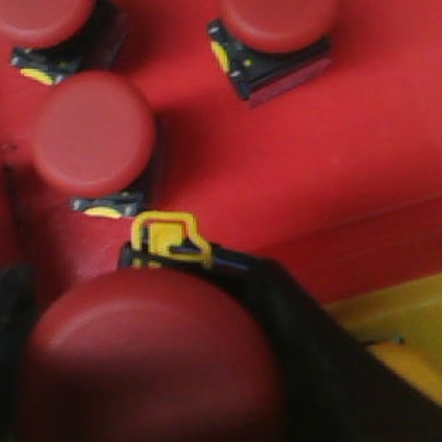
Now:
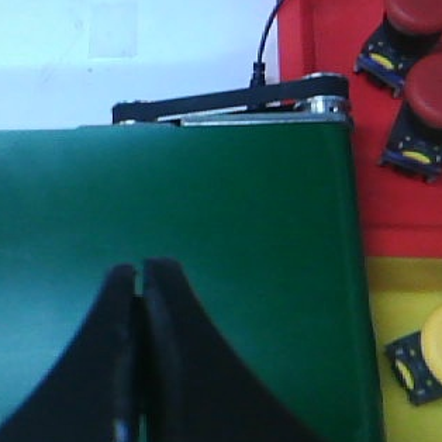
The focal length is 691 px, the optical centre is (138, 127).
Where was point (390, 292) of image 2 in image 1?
hidden
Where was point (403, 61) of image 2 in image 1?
[62, 70]
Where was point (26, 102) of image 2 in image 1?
out of view
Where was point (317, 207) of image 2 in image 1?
out of view
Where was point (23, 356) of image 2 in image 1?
out of view
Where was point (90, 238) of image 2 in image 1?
out of view
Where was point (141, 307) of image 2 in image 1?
on the gripper
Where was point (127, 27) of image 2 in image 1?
out of view
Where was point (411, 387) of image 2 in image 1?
out of view
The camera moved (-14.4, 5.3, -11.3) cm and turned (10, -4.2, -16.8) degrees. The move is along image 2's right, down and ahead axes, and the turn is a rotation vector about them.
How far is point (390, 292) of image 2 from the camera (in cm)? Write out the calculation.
In image 1: hidden, so can't triangulate
Estimated depth ~ 34.8 cm
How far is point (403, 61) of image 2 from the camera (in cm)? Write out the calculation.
In image 1: (62, 70)
Lens distortion: small
Corrected for the turn = (62, 70) rotated by (-10, 4.2, 16.8) degrees = (114, 177)
Disparity in x = 114 - 403 = -289 px
Pixels from centre = 114 - 138 = -24 px
Depth = (focal length * move right - pixels from centre * move ahead) / disparity = (691 * (-14.4) - (-24) * (-11.3)) / (-289) = (-9950.4 - 271.2) / (-289) = -10221.6 / (-289) = 35.4 cm
